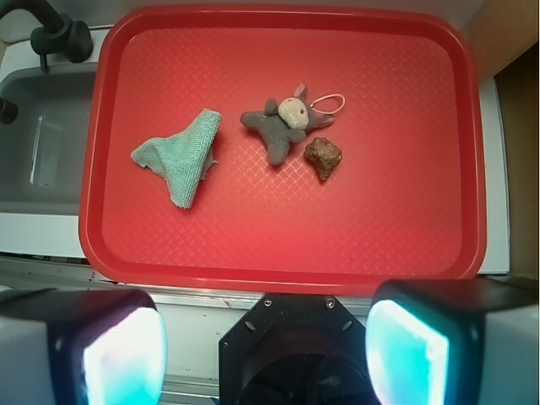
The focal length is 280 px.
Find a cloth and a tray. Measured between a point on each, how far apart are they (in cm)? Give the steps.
Cloth: pixel (178, 153), depth ≈ 25.9 cm
Tray: pixel (423, 235), depth ≈ 27.9 cm
Difference in the image plane ≈ 25.6 cm
Depth difference = 27.9 - 25.9 = 2.0 cm
Total distance = sqrt(difference in the image plane^2 + depth difference^2) = sqrt(25.6^2 + 2.0^2) = 25.7 cm
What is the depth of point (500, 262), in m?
0.277
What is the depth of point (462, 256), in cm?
27.3
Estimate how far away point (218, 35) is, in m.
0.307
